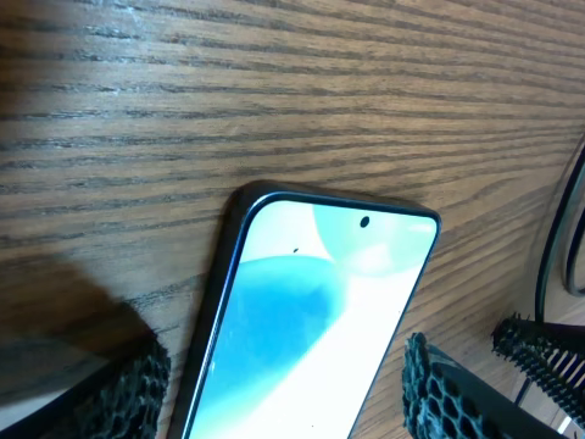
### How far is pixel (183,194) from where the picture was taken, in centimetres? Format: JSON
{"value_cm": 8.5}

### How much farther than pixel (322,333) is pixel (583,85) from the camera, in centimetres? Format: JSON
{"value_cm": 4.9}

### Quick one: pixel (494,322) nearer the lens than pixel (178,362)? Format: JSON
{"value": false}

### Pixel (239,224) is how far from the camera, in centimetres? Format: JSON
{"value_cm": 9.0}

### How far away from the viewer does pixel (187,264) sit, in centimetres? Format: JSON
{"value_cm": 9.3}

